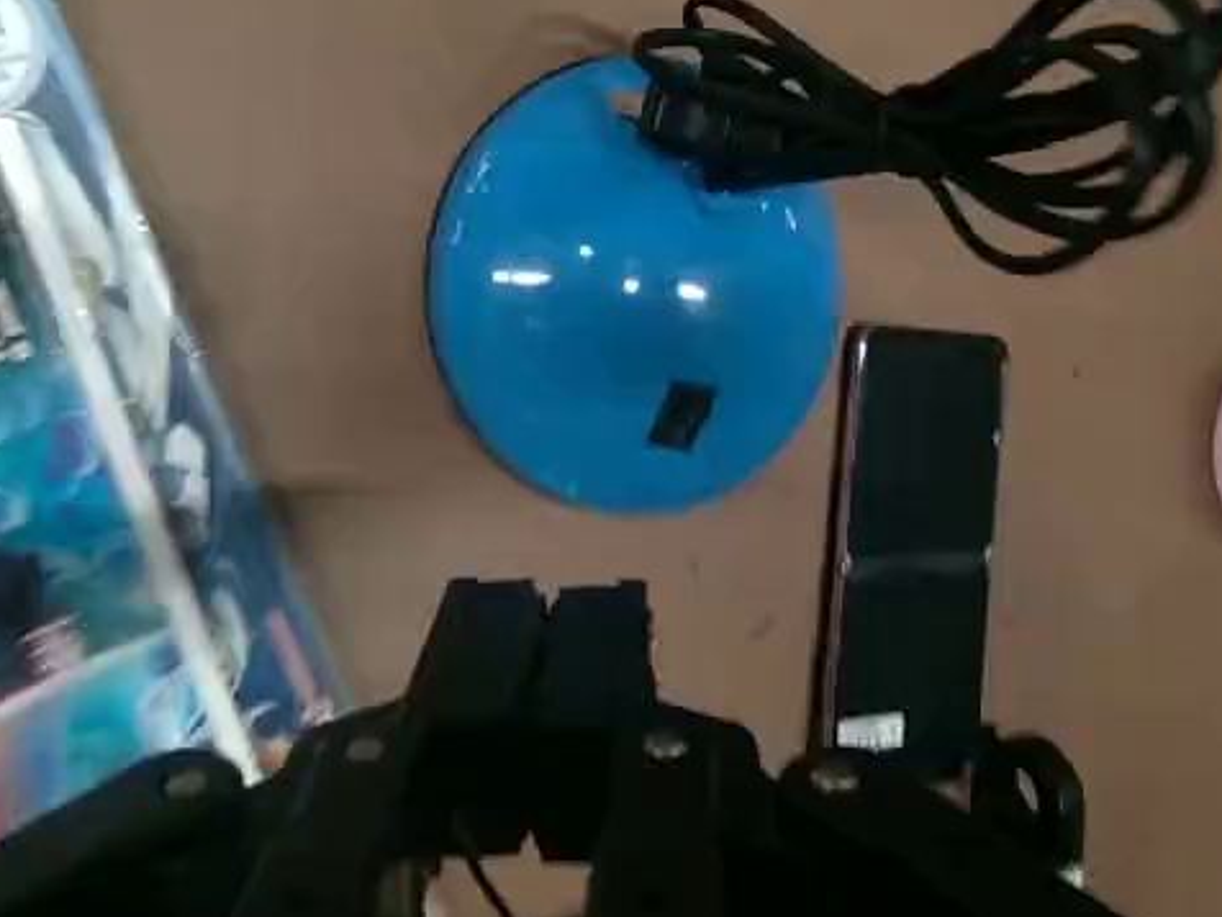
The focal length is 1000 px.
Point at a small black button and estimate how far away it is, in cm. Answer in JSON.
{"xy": [686, 414], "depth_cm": 27.6}
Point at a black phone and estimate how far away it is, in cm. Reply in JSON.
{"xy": [915, 525], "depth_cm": 35.8}
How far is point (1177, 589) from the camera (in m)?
0.441
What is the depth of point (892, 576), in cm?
35.4
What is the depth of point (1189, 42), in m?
0.152
